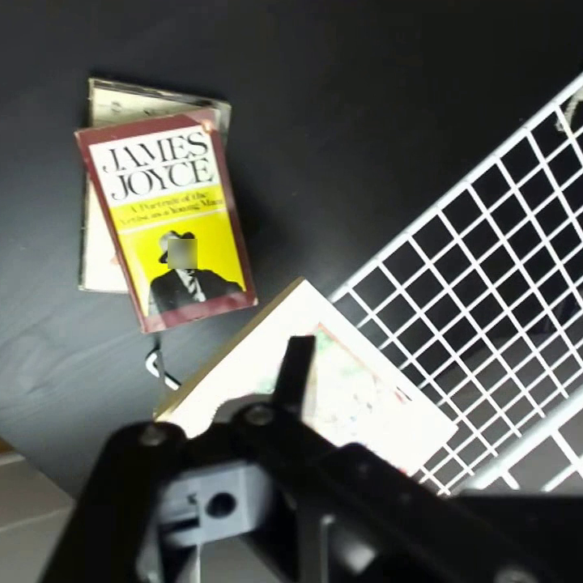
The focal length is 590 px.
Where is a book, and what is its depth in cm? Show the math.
Pixel: (153, 159)
Edges: (145, 119), (188, 321)
Size in the image = sqrt((188 - 145)**2 + (321 - 119)**2) = 207 px
Physical size ~ 17.8 cm
Distance = focal length * physical size / size in the image = 590 * 17.8 / 207 = 50.7 cm
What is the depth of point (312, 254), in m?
0.594
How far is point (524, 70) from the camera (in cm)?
59.4
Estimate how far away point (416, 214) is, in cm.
61.6
